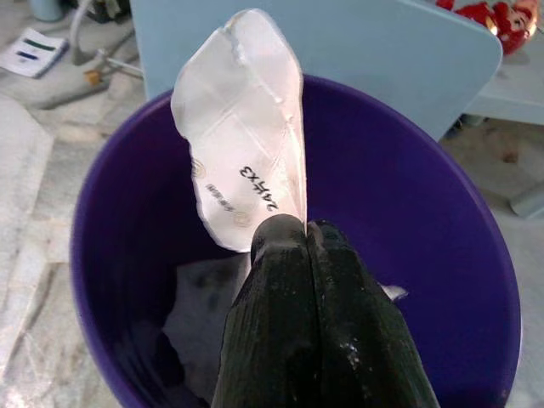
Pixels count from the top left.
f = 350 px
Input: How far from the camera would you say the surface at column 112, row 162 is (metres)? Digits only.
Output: 0.205
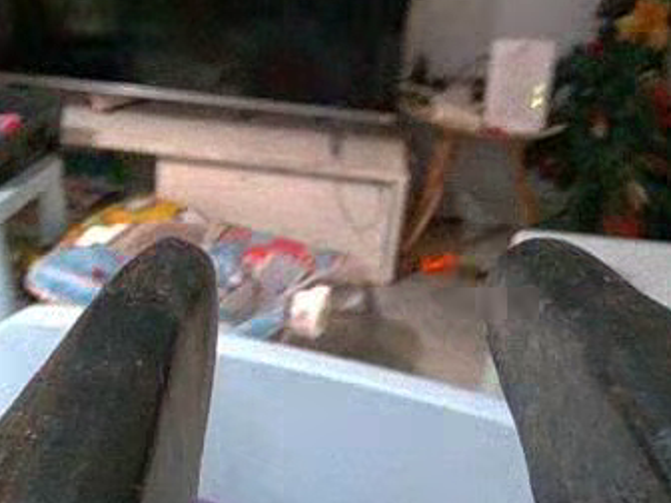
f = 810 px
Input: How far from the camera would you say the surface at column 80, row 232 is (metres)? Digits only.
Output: 1.640
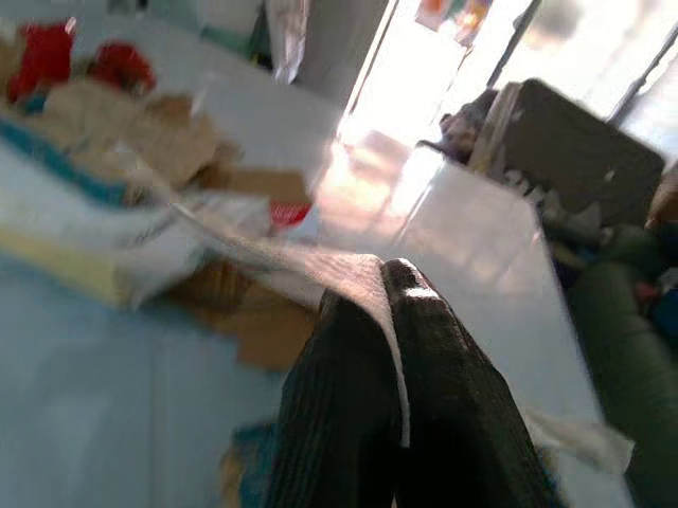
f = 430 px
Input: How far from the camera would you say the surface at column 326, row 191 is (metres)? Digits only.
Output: 0.415
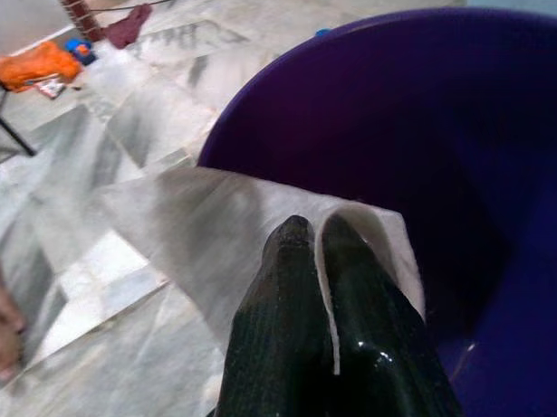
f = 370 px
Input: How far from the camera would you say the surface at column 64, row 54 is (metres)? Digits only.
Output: 1.323
